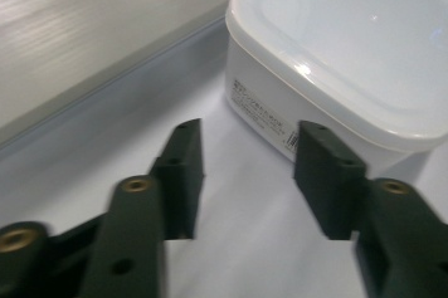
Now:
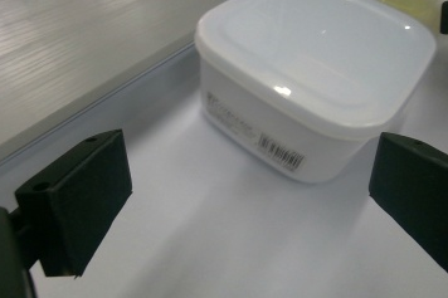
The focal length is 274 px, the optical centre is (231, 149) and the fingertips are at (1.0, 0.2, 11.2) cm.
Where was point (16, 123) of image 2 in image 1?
[24, 101]
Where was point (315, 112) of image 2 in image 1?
[360, 115]
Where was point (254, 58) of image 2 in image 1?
[294, 45]
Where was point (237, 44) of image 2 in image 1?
[274, 27]
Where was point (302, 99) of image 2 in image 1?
[346, 99]
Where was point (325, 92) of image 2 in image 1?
[372, 91]
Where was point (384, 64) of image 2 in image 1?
[444, 64]
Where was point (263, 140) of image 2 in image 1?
[294, 138]
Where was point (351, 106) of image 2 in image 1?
[402, 112]
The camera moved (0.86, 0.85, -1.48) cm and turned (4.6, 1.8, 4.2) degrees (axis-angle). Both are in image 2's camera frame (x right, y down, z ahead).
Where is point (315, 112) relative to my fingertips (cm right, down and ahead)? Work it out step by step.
Match in image 1: (360, 115)
Lens distortion: small
Corrected for the turn = (360, 115) rotated by (-4.6, -1.8, -4.2) degrees = (347, 129)
Shift in x = 347 - 315 = 32 px
Pixels from centre = 347 - 231 = 116 px
Depth = (focal length × move right - pixels from centre × move ahead) / shift = (274 × 0.86 - 116 × (-1.48)) / 32 = (235.64 - (-171.68)) / 32 = 407.32 / 32 = 12.7 cm
Right of the camera = (x - centre x) × depth / focal length = (315 - 231) × 12.7 / 274 = 3.9 cm
Down from the camera = (y - centre y) × depth / focal length = (112 - 149) × 12.7 / 274 = -1.7 cm
Offset = (right, down, depth) - fingertips = (3.9, -1.7, 12.7) - (1.0, 0.2, 11.2) = (2.9, -1.9, 1.5) cm
Between the fingers? no
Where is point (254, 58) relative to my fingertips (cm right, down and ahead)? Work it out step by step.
Match in image 1: (294, 45)
Lens distortion: small
Corrected for the turn = (294, 45) rotated by (-4.6, -1.8, -4.2) degrees = (277, 66)
Shift in x = 277 - 254 = 23 px
Pixels from centre = 277 - 231 = 46 px
Depth = (focal length × move right - pixels from centre × move ahead) / shift = (274 × 0.86 - 46 × (-1.48)) / 23 = (235.64 - (-68.08)) / 23 = 303.72 / 23 = 13.2 cm
Right of the camera = (x - centre x) × depth / focal length = (254 - 231) × 13.2 / 274 = 1.1 cm
Down from the camera = (y - centre y) × depth / focal length = (58 - 149) × 13.2 / 274 = -4.4 cm
Offset = (right, down, depth) - fingertips = (1.1, -4.4, 13.2) - (1.0, 0.2, 11.2) = (0.1, -4.6, 2.0) cm
Between the fingers? no
